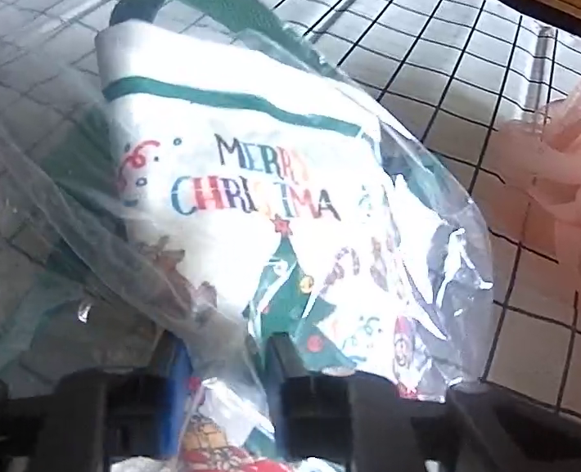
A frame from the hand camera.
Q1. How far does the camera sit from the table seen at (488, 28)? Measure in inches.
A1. ~19.0 inches

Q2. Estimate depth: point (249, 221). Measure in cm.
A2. ~18.4 centimetres

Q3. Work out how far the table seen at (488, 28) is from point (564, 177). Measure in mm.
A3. ~265 millimetres

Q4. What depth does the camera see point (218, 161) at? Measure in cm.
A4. ~18.6 centimetres

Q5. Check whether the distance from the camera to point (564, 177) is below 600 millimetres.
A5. Yes

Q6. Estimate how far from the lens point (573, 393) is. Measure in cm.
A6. ~25.1 centimetres

